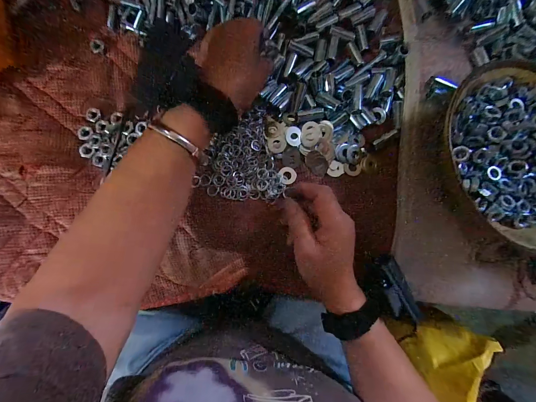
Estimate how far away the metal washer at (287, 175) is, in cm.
30.4
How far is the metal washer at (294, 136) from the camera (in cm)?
30.3
